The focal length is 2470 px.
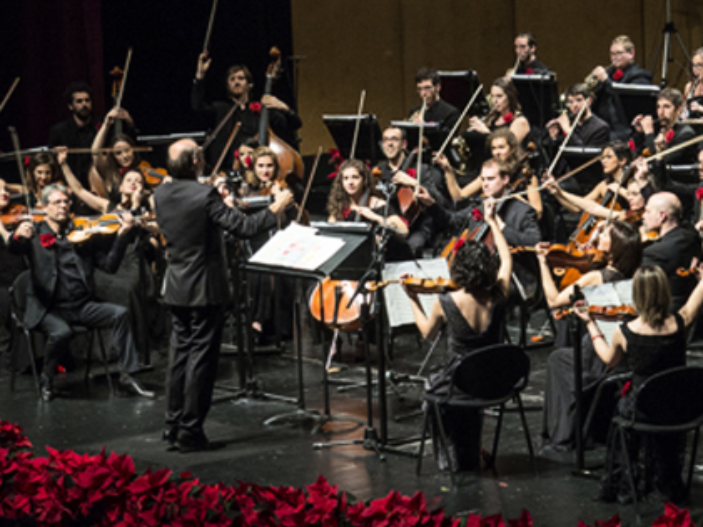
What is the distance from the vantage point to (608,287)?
10545mm

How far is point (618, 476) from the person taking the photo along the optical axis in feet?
32.9

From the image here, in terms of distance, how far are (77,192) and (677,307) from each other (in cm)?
691

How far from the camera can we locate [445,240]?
18660mm

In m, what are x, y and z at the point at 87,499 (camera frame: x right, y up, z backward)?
(-0.89, -0.80, -8.36)

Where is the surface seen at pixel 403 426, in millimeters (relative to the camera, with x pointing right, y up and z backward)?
(263, -828, -12537)

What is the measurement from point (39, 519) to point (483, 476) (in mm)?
2839

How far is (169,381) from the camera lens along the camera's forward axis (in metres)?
12.2

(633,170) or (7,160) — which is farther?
(7,160)

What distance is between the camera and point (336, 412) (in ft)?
43.2

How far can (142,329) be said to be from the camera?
15.6 metres

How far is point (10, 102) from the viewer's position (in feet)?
76.9

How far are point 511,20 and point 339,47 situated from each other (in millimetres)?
1979

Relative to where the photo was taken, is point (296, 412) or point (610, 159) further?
point (610, 159)

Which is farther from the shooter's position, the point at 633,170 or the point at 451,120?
the point at 451,120

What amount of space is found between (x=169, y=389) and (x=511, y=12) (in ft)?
51.1

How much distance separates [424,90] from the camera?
18.8 m

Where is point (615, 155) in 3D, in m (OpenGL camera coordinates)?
(1.69, 0.69, -15.73)

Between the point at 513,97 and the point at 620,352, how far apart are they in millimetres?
8010

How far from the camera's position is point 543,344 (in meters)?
15.6

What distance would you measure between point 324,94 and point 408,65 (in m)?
0.98

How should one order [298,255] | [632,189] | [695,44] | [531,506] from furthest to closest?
1. [695,44]
2. [632,189]
3. [298,255]
4. [531,506]

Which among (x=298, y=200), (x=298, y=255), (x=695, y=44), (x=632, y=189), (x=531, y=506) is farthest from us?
(x=695, y=44)
